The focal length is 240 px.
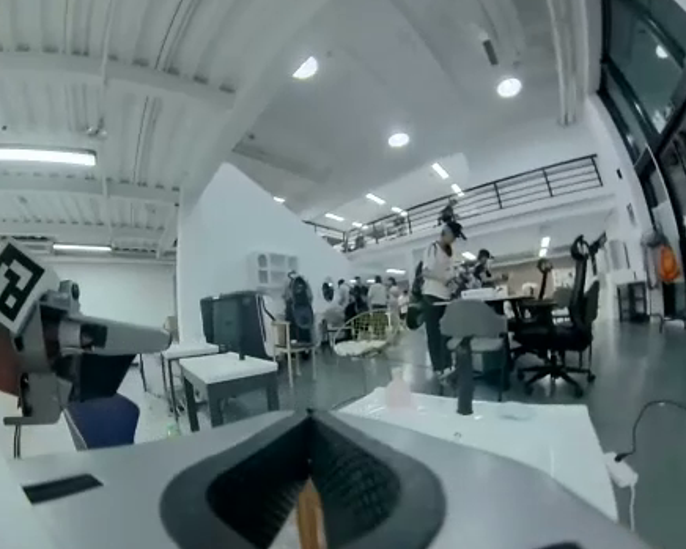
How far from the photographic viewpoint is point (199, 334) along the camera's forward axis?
7.849ft

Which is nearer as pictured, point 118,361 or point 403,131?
point 118,361

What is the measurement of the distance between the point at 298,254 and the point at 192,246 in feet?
7.343

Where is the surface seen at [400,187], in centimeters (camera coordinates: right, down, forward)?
(203.6, -302.8, 813.3)

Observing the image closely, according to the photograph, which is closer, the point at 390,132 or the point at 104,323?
the point at 104,323

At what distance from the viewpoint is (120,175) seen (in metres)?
2.114

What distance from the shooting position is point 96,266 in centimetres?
339.3

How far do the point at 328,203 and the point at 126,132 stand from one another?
6.876 m

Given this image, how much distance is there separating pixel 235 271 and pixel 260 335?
1430 mm

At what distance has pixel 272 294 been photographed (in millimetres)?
3976

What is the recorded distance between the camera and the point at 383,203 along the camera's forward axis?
8.623 meters

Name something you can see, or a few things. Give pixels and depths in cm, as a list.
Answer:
- black bottle [464,387]: 52.9 cm

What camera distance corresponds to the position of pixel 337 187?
801.4 cm

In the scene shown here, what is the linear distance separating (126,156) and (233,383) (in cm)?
274.5

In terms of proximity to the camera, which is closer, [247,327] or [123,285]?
[247,327]

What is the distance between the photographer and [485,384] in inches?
73.06

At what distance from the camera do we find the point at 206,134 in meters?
1.930

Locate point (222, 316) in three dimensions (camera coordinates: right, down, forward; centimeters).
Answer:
(-138.9, 48.6, 250.5)
